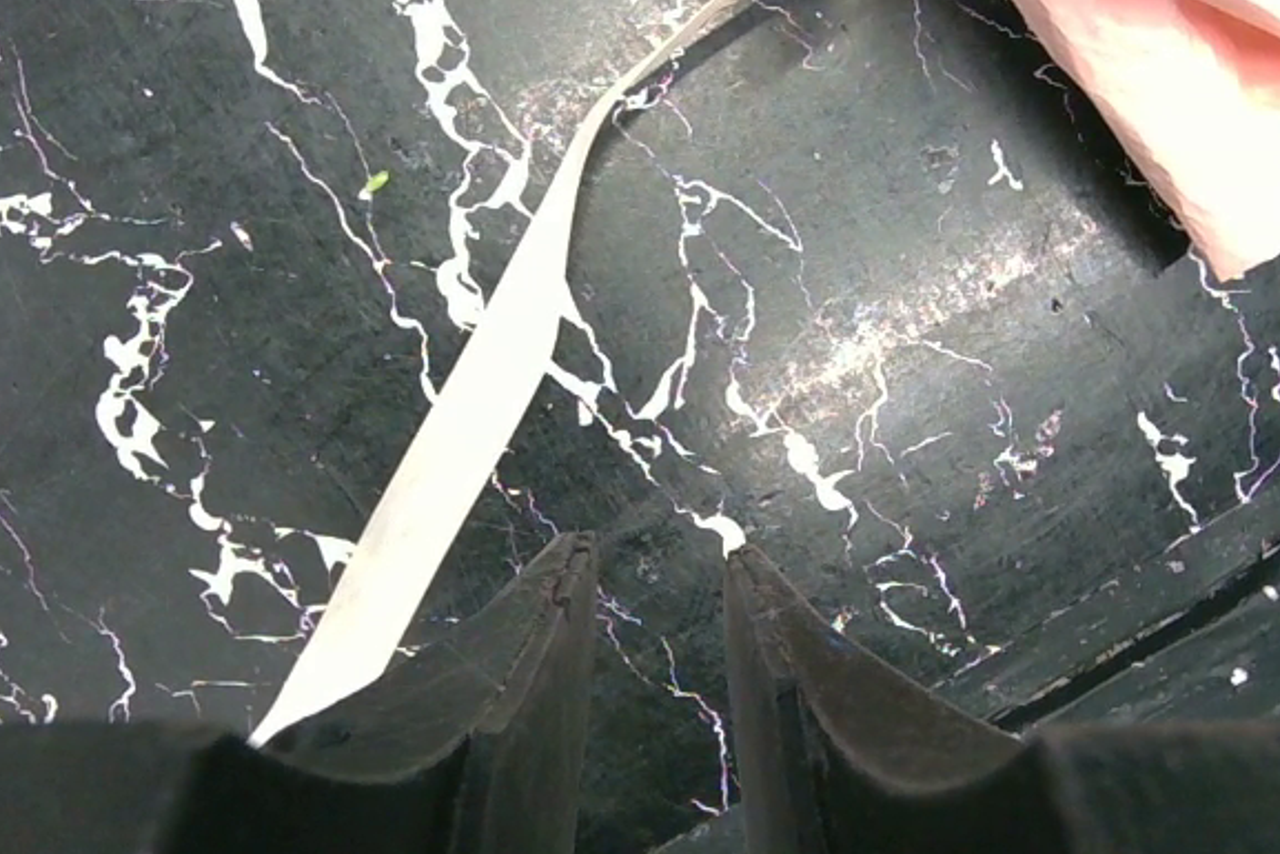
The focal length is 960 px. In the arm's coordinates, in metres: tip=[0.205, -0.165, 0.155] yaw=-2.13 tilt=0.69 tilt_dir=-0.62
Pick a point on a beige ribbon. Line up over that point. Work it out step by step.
Beige ribbon: pixel (469, 424)
Going straight down, the gripper lands at: (639, 416)
Error right in the image: about -0.051 m
Error up in the image: about -0.002 m
Image right, in the arm's axes = (cos(yaw), sin(yaw)) = (cos(-2.13), sin(-2.13)) = (-0.531, -0.848)
Image up, in the arm's axes = (-sin(yaw), cos(yaw)) = (0.848, -0.531)
Move = error right * image right + error up * image up = -0.051 * (-0.531, -0.848) + (-0.002) * (0.848, -0.531) = (0.025, 0.044) m
Target = tip + move = (0.205, -0.165) + (0.025, 0.044) = (0.230, -0.121) m
Length of the move = sqrt(0.025^2 + 0.044^2) = 0.051 m
Lined up to begin with (within 0.02 m)? 0.051 >= 0.02, so no
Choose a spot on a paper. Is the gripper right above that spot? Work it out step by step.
Paper: pixel (1252, 25)
Going straight down, the gripper lands at: (639, 416)
Error right in the image: about 0.140 m
Error up in the image: about 0.100 m
Image right, in the arm's axes = (cos(yaw), sin(yaw)) = (cos(-2.13), sin(-2.13)) = (-0.531, -0.848)
Image up, in the arm's axes = (-sin(yaw), cos(yaw)) = (0.848, -0.531)
Move = error right * image right + error up * image up = 0.140 * (-0.531, -0.848) + 0.100 * (0.848, -0.531) = (0.010, -0.172) m
Target = tip + move = (0.205, -0.165) + (0.010, -0.172) = (0.215, -0.337) m
Length of the move = sqrt(0.010^2 + (-0.172)^2) = 0.172 m
Lined up (within 0.02 m)? 0.172 >= 0.02, so no
